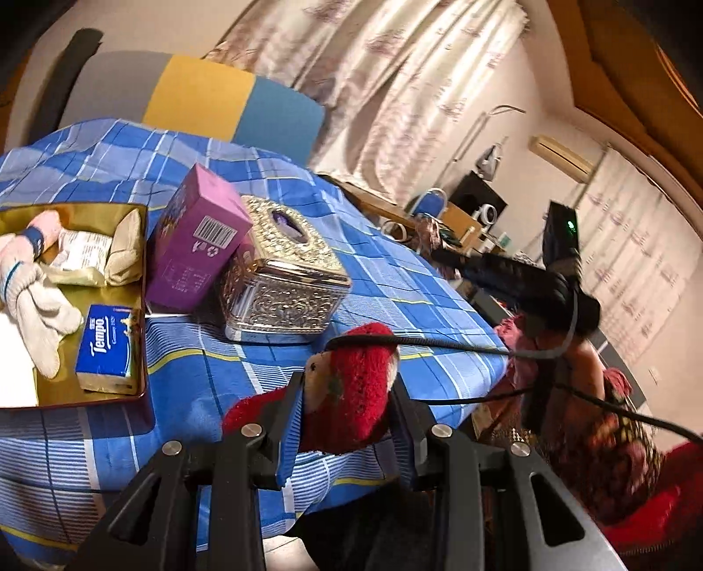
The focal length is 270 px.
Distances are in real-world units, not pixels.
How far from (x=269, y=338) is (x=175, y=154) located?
2.085 feet

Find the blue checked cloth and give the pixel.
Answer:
(273, 193)

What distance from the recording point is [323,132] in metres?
1.130

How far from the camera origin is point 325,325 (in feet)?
1.010

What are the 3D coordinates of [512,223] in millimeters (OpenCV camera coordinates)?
(1971, -974, 2633)

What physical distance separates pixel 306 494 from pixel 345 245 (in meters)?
0.569

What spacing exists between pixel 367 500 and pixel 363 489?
1.91 inches

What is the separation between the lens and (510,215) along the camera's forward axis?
262.7cm

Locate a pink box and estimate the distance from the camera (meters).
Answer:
[197,245], 0.203 meters

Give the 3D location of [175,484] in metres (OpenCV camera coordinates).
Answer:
(-0.043, 0.046, 0.048)

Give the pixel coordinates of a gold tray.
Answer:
(137, 303)

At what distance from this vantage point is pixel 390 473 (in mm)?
248

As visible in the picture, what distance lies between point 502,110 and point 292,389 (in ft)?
8.684

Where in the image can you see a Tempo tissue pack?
(105, 343)

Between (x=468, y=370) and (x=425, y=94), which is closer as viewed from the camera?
(x=468, y=370)

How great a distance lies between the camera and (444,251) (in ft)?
0.861

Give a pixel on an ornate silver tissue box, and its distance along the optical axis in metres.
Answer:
(281, 272), 0.227 metres

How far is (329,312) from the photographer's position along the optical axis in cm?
29.6

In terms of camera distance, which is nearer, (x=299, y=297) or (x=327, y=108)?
(x=299, y=297)

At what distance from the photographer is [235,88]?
720 mm

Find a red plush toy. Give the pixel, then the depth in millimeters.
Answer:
(351, 395), 95 millimeters

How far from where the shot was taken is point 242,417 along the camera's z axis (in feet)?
0.348

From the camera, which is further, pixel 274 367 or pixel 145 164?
pixel 145 164
